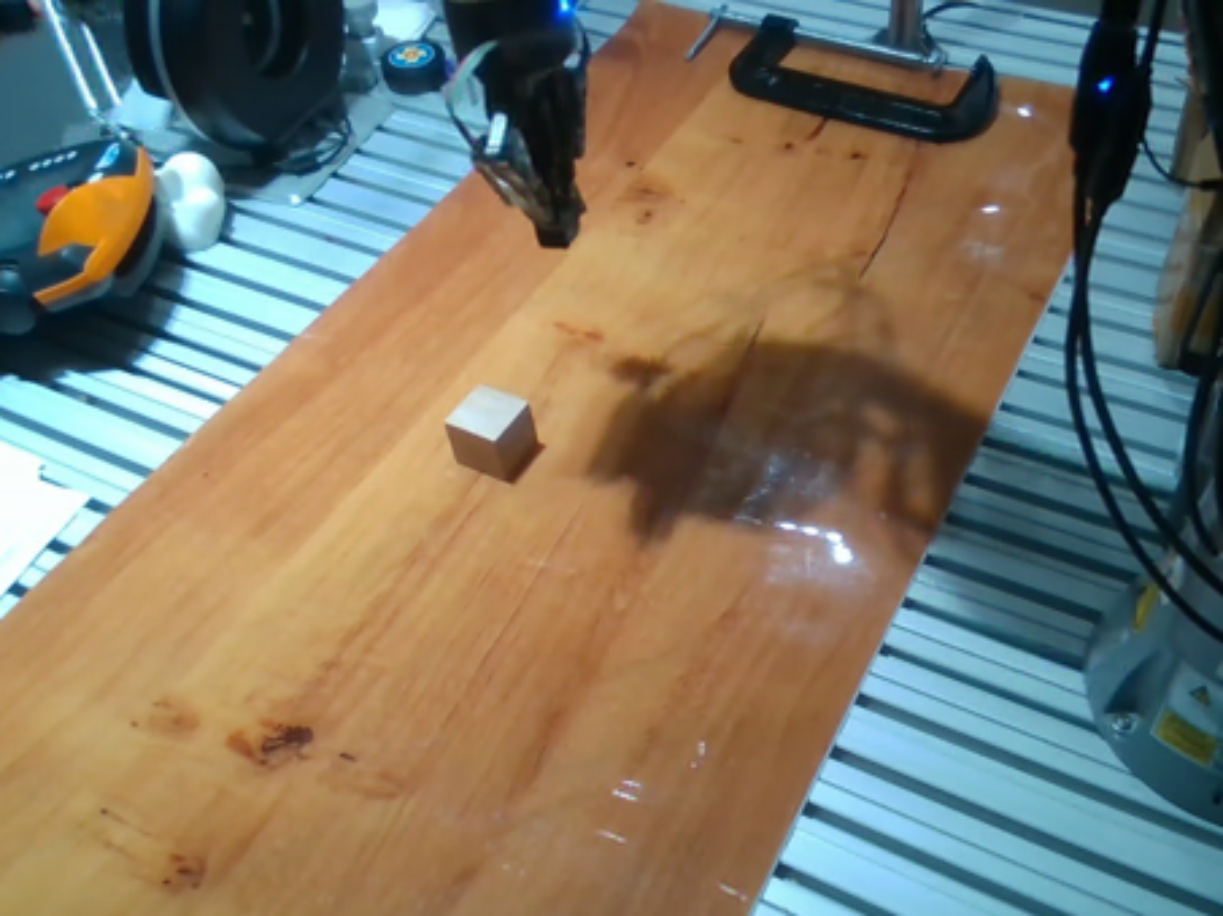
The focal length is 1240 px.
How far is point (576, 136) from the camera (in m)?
0.833
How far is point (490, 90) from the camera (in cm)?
75.0
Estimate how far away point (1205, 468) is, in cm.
71.0
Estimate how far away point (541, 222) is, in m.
0.828
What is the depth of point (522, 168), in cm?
76.9
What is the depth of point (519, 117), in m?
0.762
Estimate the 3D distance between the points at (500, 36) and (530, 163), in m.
0.091
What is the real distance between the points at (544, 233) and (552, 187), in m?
0.037
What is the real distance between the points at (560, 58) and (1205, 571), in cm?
48.0
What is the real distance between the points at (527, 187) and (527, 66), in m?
0.074
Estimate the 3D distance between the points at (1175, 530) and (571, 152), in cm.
45.3
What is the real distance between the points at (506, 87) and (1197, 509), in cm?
47.4
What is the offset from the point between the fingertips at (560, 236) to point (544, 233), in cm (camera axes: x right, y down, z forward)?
-0.9, 0.2, -1.9
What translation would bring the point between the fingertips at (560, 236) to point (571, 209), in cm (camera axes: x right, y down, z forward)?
0.9, -1.6, -1.1
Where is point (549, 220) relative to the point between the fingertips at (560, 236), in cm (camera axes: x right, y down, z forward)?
-0.3, -0.5, -3.1
